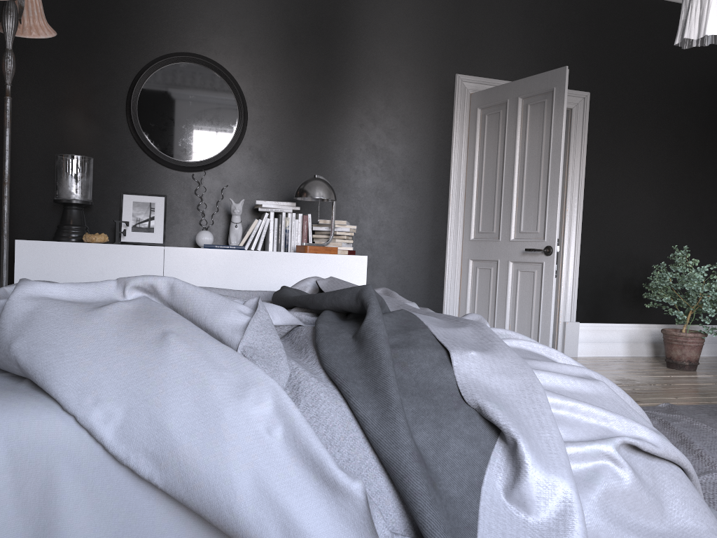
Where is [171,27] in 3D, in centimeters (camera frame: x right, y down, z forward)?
(-146, -198, 484)

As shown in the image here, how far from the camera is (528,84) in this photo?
4983 millimetres

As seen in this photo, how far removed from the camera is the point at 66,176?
4419 millimetres

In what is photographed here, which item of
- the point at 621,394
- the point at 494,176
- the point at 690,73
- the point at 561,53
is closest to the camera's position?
the point at 621,394

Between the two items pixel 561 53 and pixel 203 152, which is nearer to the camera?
pixel 203 152

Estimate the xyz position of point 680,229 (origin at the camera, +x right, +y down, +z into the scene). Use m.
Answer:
(3.27, -0.53, 6.31)

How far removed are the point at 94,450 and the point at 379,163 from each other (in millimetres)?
4419

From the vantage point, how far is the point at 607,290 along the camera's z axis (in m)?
6.10

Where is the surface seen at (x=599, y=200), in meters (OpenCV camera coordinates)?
(2.33, -0.78, 6.02)

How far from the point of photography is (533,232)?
16.2 feet

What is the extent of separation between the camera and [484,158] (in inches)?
214

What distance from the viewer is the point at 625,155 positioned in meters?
6.07

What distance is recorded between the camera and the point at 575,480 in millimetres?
1269

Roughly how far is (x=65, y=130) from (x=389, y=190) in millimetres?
2607

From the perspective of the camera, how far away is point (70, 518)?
3.98ft

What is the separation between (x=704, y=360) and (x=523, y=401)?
5.70 m

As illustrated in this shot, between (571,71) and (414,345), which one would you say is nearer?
(414,345)

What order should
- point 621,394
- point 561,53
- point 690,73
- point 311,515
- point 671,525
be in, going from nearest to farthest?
1. point 311,515
2. point 671,525
3. point 621,394
4. point 561,53
5. point 690,73

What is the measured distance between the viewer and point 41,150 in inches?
182

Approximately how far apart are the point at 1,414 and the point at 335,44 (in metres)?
4.62

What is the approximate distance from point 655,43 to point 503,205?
2.57 meters

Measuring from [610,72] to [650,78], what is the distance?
0.46m

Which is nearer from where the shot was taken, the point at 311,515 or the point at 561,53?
the point at 311,515
